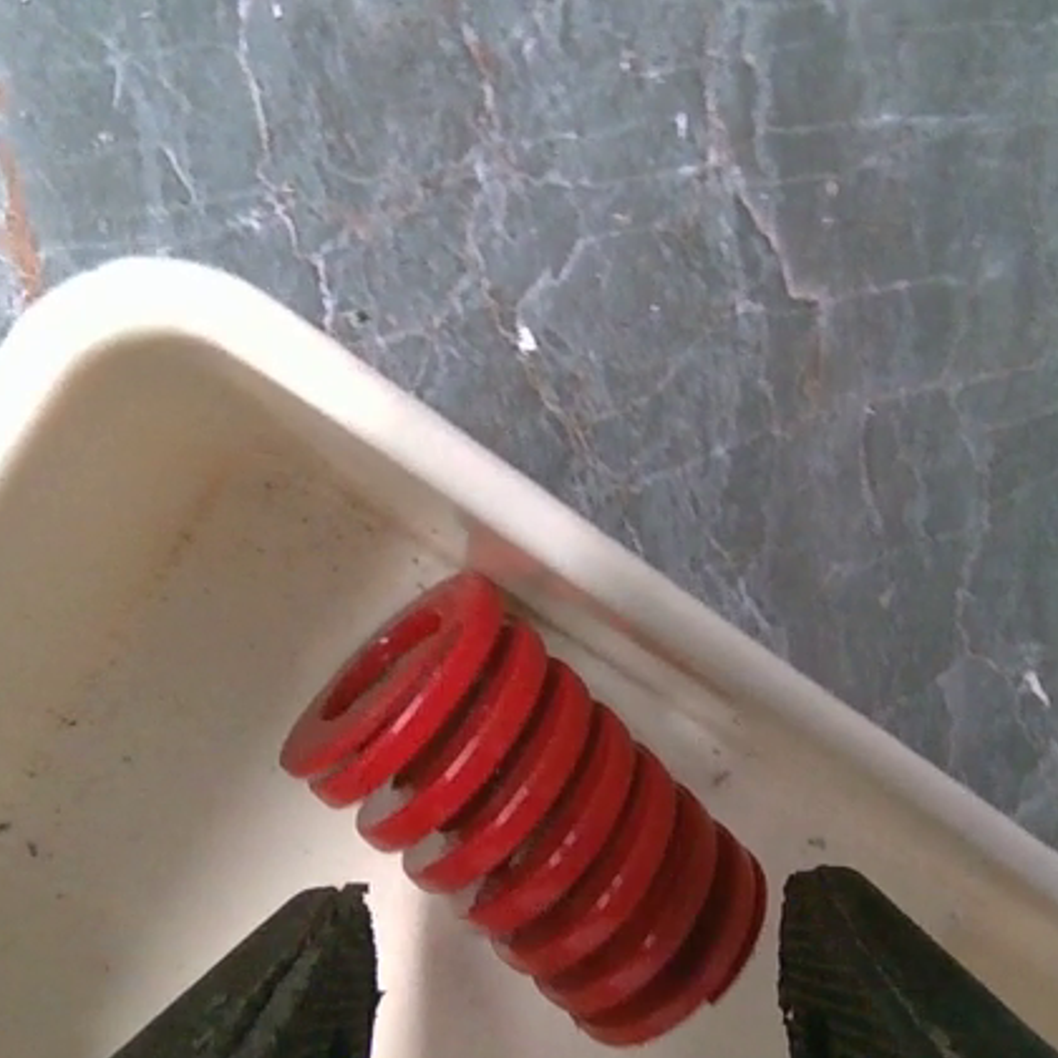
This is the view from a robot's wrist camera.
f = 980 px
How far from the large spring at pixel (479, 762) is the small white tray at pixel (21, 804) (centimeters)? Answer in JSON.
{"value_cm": 6.1}
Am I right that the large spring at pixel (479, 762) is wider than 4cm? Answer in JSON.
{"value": false}
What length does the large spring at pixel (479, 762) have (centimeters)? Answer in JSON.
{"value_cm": 5.4}
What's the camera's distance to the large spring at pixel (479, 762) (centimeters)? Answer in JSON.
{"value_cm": 9.5}
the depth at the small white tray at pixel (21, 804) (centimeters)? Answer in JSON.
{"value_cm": 11.6}
